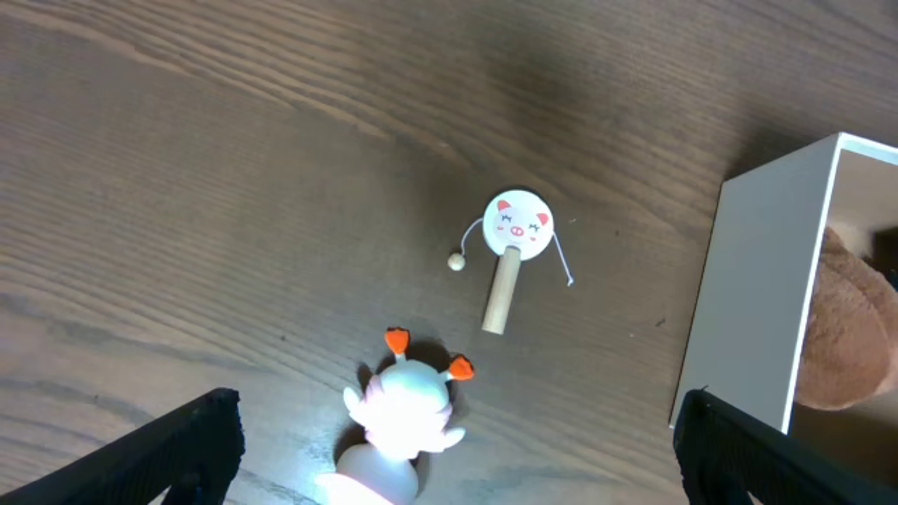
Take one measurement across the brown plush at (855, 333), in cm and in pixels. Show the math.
Physical size ≈ 8.3 cm
Edges: (842, 407), (868, 266)
Apparent size = √((868 − 842)² + (407 − 266)²) = 143 px
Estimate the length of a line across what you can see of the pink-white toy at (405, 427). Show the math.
Physical size ≈ 6.9 cm
Edges: (349, 411), (455, 443)
Apparent size = √((455 − 349)² + (443 − 411)²) = 111 px
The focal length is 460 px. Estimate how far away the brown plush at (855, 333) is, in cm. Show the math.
Depth = focal length × physical size ÷ apparent size = 460 × 8.3 ÷ 143 = 26.7 cm
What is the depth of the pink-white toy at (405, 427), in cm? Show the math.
Depth = focal length × physical size ÷ apparent size = 460 × 6.9 ÷ 111 = 28.6 cm
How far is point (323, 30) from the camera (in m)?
0.343
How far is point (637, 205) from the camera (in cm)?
34.0
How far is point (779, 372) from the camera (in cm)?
23.4
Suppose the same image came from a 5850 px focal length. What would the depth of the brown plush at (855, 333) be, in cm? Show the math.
Depth = focal length × physical size ÷ apparent size = 5850 × 8.3 ÷ 143 = 339.5 cm
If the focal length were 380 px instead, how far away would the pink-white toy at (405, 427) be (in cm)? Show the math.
Depth = focal length × physical size ÷ apparent size = 380 × 6.9 ÷ 111 = 23.6 cm
